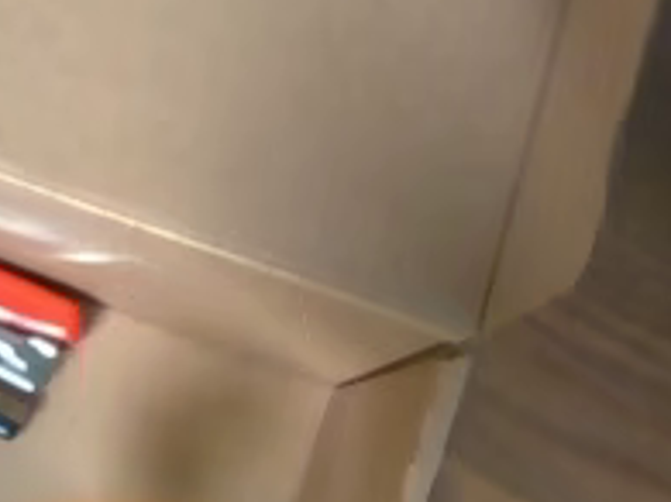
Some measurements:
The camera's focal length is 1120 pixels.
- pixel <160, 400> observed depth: 300 millimeters.
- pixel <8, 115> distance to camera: 211 millimeters.
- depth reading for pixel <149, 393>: 299 millimeters.
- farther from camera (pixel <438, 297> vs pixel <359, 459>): Pixel <359, 459>.
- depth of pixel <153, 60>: 222 millimeters.
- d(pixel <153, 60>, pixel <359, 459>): 99 millimeters.
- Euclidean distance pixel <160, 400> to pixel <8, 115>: 112 millimeters.
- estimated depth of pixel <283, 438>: 305 millimeters.
